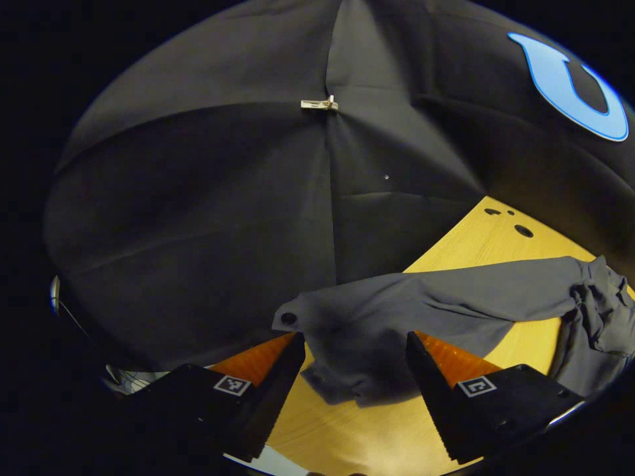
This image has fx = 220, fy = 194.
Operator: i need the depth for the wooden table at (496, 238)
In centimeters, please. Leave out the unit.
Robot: 29.5
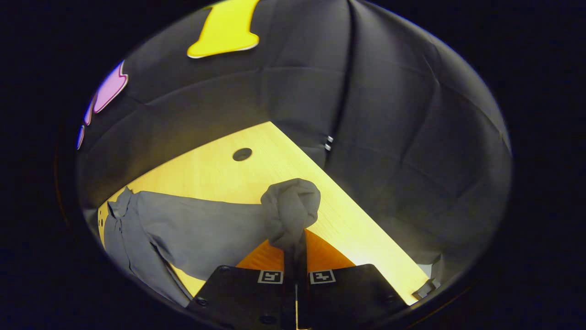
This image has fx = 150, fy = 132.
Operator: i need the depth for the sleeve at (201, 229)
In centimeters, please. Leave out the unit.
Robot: 20.6
